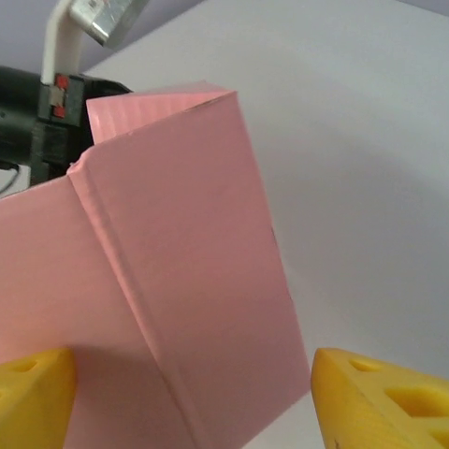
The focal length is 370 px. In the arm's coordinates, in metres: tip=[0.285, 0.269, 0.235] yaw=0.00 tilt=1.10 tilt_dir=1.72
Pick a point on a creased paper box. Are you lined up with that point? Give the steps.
Creased paper box: pixel (173, 263)
Going straight down, the gripper lands at: (206, 371)
Error right in the picture ≈ -0.001 m
Error up in the picture ≈ 0.020 m
Picture right, in the arm's axes = (cos(yaw), sin(yaw)) = (cos(0.00), sin(0.00)) = (1.000, 0.000)
Picture up, in the arm's axes = (-sin(yaw), cos(yaw)) = (0.000, 1.000)
Move = error right * picture right + error up * picture up = -0.001 * (1.000, 0.000) + 0.020 * (0.000, 1.000) = (-0.001, 0.020) m
Target = tip + move = (0.285, 0.269) + (-0.001, 0.020) = (0.284, 0.289) m
Distance to move = sqrt((-0.001)^2 + 0.020^2) = 0.02002 m
Lined up (within 0.02 m)? 0.02002 >= 0.02, so no
